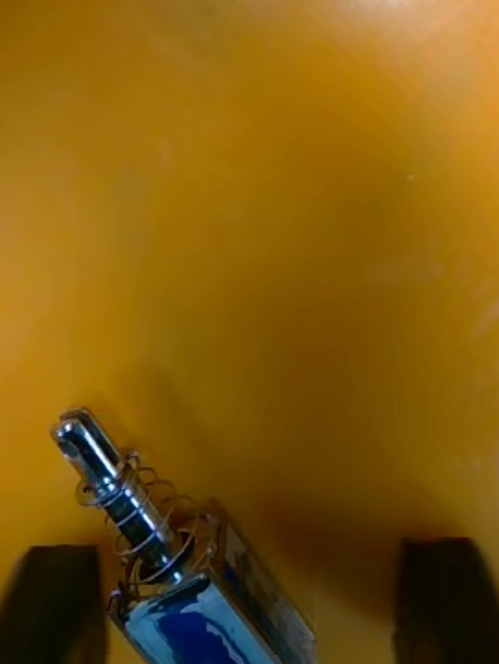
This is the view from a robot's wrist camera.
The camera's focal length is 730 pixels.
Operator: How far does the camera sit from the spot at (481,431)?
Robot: In this image, the depth of the spot at (481,431) is roughly 9.8 centimetres.
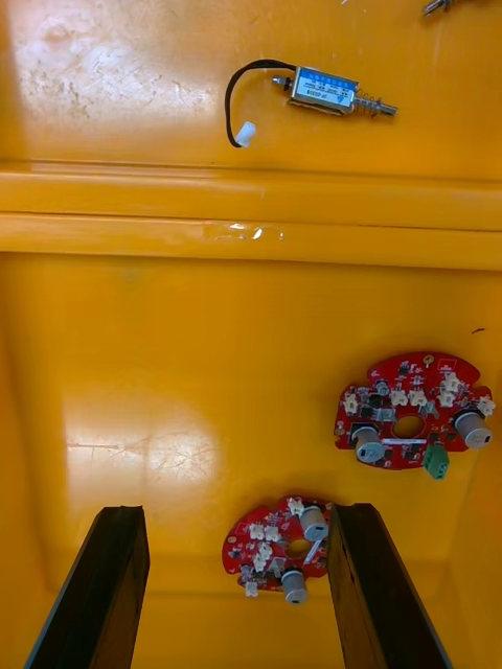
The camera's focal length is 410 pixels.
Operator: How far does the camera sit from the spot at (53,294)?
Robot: In this image, the depth of the spot at (53,294) is roughly 23.4 centimetres.
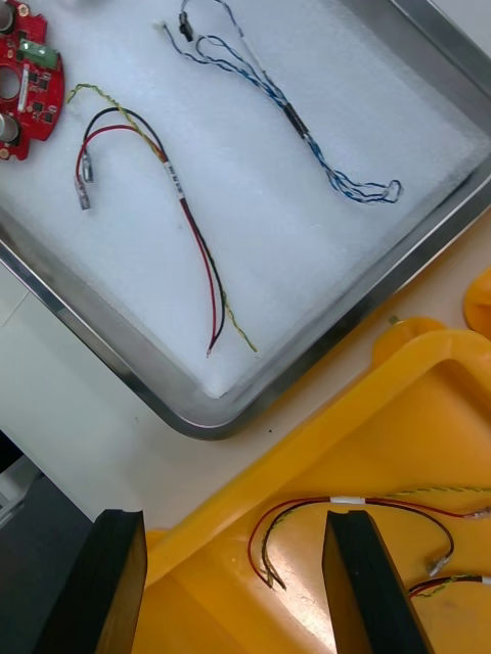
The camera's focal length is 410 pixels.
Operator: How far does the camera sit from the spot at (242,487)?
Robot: In this image, the depth of the spot at (242,487) is roughly 21.8 centimetres.
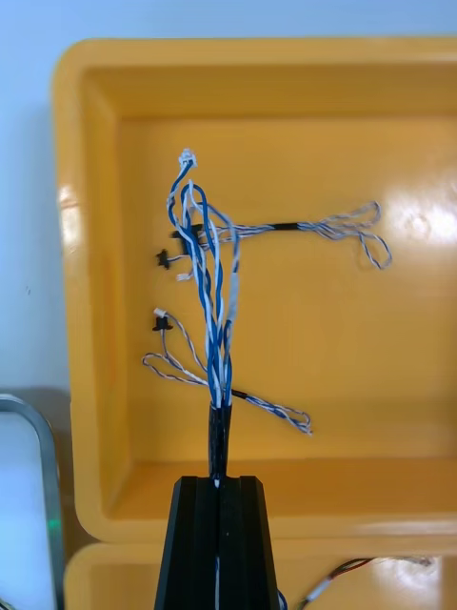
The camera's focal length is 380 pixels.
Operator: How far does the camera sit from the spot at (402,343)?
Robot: In this image, the depth of the spot at (402,343) is roughly 29.3 centimetres.
